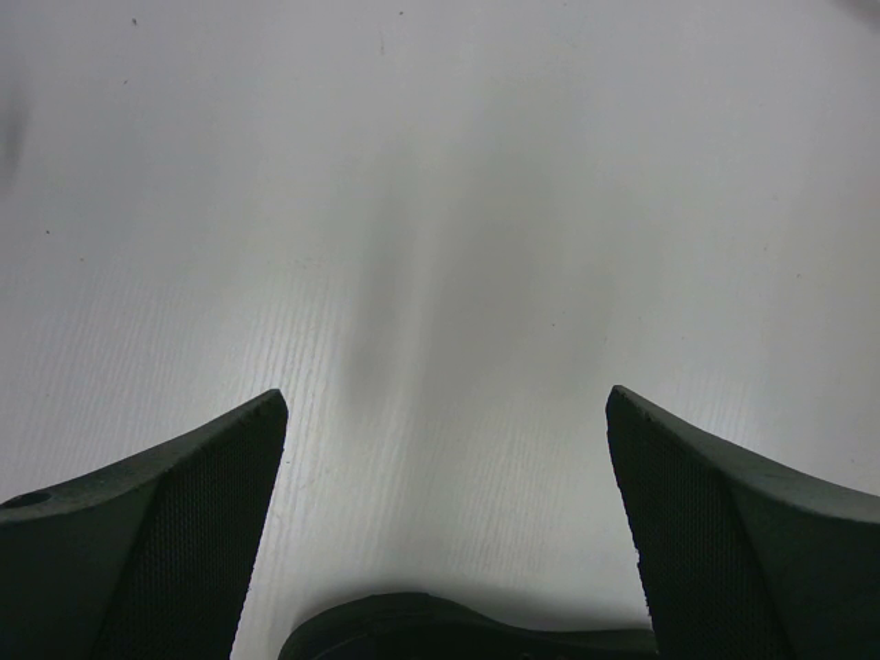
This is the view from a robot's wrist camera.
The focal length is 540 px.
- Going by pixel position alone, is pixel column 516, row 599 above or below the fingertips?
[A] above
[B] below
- B
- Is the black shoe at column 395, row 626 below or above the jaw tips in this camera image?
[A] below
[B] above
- A
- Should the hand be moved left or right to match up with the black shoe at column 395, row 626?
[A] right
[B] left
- B
